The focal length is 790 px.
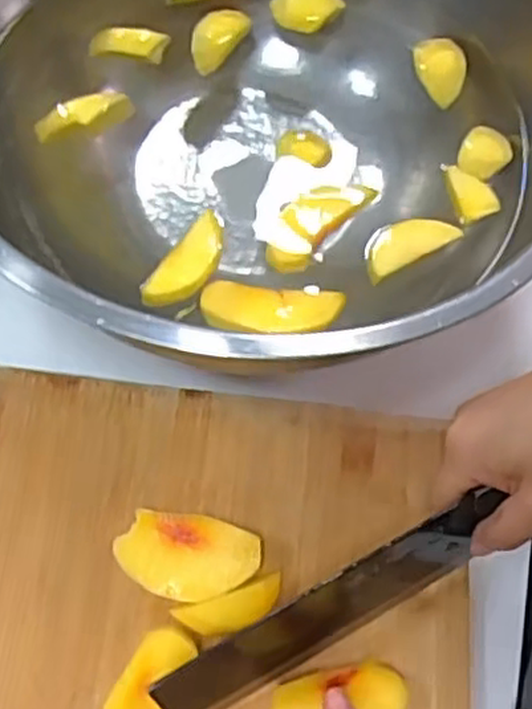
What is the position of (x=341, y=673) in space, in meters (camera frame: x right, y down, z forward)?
(0.039, 0.164, 0.393)

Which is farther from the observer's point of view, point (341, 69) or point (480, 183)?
point (341, 69)

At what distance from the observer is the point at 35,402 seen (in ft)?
1.54

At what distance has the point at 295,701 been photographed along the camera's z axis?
1.206 ft

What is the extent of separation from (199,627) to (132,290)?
0.21 metres

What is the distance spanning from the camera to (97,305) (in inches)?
13.95

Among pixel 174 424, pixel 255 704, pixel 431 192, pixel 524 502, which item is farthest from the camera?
pixel 431 192

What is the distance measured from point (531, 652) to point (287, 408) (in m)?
0.20

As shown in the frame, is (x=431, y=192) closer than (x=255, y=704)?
No

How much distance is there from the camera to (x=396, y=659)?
41.9cm

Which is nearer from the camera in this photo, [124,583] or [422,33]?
[124,583]

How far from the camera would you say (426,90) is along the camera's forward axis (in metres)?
0.54

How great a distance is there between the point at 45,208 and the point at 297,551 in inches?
9.95

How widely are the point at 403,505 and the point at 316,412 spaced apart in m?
0.08

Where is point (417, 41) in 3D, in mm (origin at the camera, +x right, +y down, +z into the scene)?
(103, -211, 553)

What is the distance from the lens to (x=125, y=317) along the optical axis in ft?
1.16

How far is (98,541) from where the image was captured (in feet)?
1.41

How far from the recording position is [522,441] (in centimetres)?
34.1

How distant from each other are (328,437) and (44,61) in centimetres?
30.9

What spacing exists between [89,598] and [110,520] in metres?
0.04

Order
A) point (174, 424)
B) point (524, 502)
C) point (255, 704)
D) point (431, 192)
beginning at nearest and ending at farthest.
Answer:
point (524, 502)
point (255, 704)
point (174, 424)
point (431, 192)

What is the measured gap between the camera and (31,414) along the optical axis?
46.5cm

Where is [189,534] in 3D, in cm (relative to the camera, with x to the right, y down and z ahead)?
(-4.1, 9.7, 41.9)
